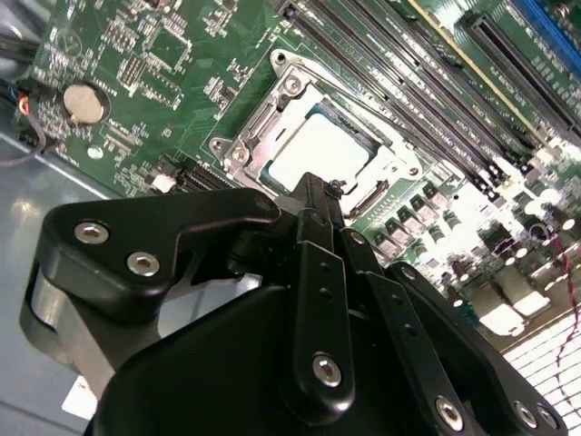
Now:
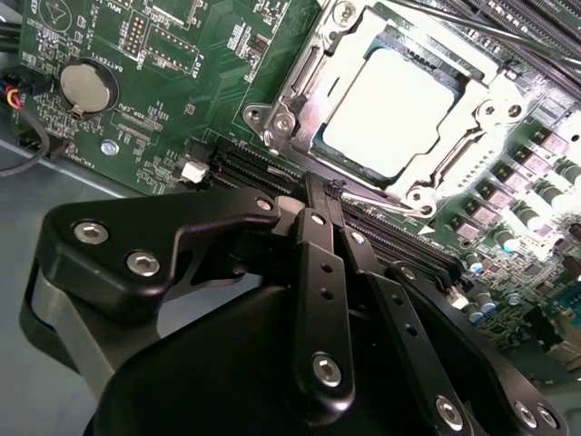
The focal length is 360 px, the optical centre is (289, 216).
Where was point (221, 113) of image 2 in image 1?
[191, 139]
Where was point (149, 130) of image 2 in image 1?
[131, 143]
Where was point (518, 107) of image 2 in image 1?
[416, 169]
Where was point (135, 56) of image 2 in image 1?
[129, 86]
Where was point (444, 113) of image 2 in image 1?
[361, 166]
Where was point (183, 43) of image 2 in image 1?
[169, 83]
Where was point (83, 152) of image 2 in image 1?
[72, 152]
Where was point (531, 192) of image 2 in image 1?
[425, 232]
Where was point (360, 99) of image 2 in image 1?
[300, 147]
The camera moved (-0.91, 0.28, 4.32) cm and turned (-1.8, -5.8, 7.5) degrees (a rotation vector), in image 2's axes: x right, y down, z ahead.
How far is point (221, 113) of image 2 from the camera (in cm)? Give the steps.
Same point in image 1: (191, 139)
Lens distortion: small
Corrected for the turn = (191, 139) rotated by (1.8, 5.8, -7.5) degrees = (219, 140)
Disparity in y = 140 - 113 = 27 px
Pixels from centre = 140 - 216 = -76 px
Depth = (focal length * move down - pixels from centre * move ahead) / disparity = (360 * 0.28 - (-76) * 4.32) / 27 = (100.8 - (-328.32)) / 27 = 429.12 / 27 = 15.9 cm
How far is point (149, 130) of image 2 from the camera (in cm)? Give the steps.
Same point in image 1: (131, 143)
Lens distortion: small
Corrected for the turn = (131, 143) rotated by (1.8, 5.8, -7.5) degrees = (163, 153)
Disparity in y = 153 - 130 = 23 px
Pixels from centre = 153 - 216 = -63 px
Depth = (focal length * move down - pixels from centre * move ahead) / disparity = (360 * 0.28 - (-63) * 4.32) / 23 = (100.8 - (-272.16)) / 23 = 372.96 / 23 = 16.2 cm
